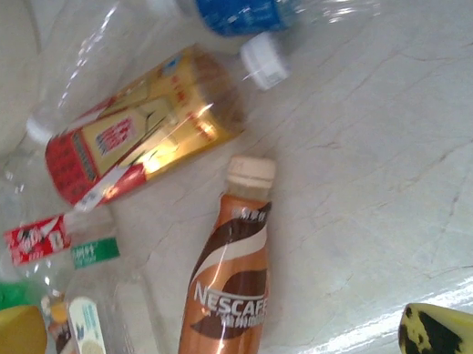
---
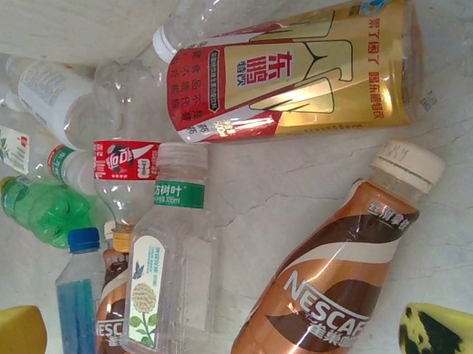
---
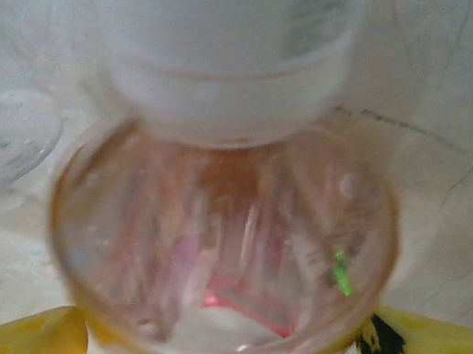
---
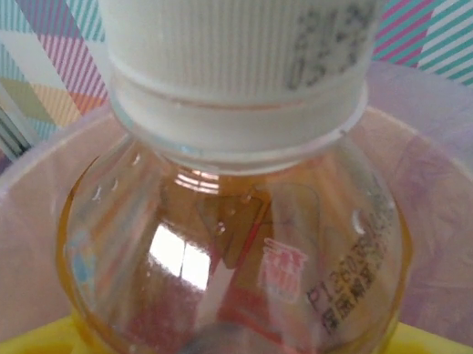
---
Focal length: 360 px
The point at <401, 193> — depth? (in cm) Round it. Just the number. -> 20
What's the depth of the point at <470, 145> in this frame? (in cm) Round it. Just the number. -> 16
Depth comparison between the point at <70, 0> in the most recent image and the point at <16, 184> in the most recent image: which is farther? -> point at <70, 0> in the most recent image
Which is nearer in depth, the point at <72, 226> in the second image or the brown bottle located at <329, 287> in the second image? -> brown bottle located at <329, 287> in the second image
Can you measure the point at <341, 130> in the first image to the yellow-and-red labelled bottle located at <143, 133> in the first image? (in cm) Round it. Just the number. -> 13
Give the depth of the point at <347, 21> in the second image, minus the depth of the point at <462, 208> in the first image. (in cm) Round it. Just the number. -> -5
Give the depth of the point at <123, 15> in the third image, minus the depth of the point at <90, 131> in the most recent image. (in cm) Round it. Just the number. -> -13
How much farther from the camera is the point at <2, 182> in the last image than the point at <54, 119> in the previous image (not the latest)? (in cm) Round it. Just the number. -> 6
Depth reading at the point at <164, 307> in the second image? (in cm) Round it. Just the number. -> 24
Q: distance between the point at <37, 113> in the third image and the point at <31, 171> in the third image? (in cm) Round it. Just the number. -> 5
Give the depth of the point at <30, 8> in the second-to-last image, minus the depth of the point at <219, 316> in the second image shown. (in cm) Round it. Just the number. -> -19
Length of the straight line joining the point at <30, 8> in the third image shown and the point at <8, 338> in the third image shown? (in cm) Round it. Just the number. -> 9
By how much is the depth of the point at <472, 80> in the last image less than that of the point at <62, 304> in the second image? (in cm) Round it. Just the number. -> 7
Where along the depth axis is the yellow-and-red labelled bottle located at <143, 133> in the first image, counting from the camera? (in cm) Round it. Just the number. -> 22
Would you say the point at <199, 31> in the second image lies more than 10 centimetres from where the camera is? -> yes
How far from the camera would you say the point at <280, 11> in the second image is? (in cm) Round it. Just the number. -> 26
